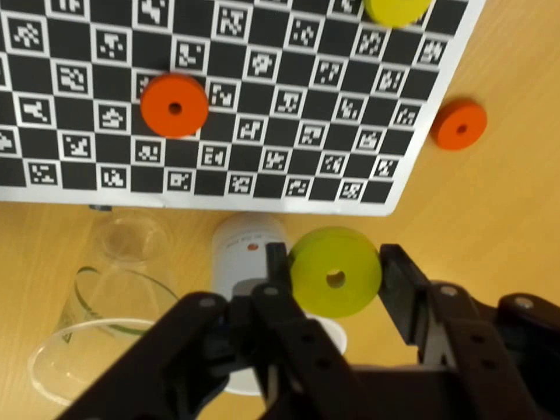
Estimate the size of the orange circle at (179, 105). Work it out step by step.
Physical span ≈ 3.6 cm
Endpoints: (140, 105), (207, 105)
Apparent span = 207 - 140 = 67 px
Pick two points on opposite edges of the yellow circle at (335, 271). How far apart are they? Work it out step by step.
Physical span ≈ 3.5 cm
Endpoints: (330, 228), (341, 316)
Apparent span = √((341 - 330)² + (316 - 228)²) = 89 px
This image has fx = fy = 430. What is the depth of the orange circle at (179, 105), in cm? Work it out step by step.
Depth = focal length · physical span / apparent span = 430 · 3.6 / 67 = 23.1 cm
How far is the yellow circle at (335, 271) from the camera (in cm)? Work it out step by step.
Depth = focal length · physical span / apparent span = 430 · 3.5 / 89 = 16.9 cm
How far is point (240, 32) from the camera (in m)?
0.226
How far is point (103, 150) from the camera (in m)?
0.250
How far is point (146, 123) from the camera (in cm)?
24.6
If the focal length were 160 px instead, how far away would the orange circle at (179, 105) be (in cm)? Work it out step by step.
Depth = focal length · physical span / apparent span = 160 · 3.6 / 67 = 8.6 cm
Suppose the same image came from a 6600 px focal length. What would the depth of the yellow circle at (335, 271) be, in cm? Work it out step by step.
Depth = focal length · physical span / apparent span = 6600 · 3.5 / 89 = 259.6 cm
